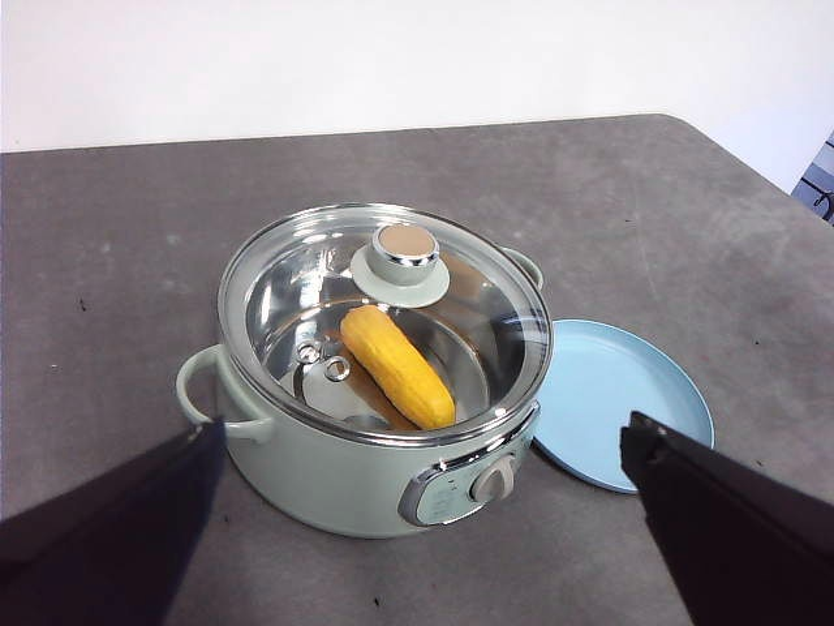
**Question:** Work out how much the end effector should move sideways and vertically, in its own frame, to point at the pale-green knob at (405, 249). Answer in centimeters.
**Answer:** 1.4 cm left, 2.4 cm down

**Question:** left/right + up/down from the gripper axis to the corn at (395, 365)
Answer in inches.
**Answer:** 1.0 in left, 5.1 in down

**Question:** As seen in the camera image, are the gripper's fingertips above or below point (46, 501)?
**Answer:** above

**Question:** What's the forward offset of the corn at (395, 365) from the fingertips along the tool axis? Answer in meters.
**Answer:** 0.305 m

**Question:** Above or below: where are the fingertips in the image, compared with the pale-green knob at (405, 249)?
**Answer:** below

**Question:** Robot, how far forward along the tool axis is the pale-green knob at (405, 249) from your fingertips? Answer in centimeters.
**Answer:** 26.1 cm

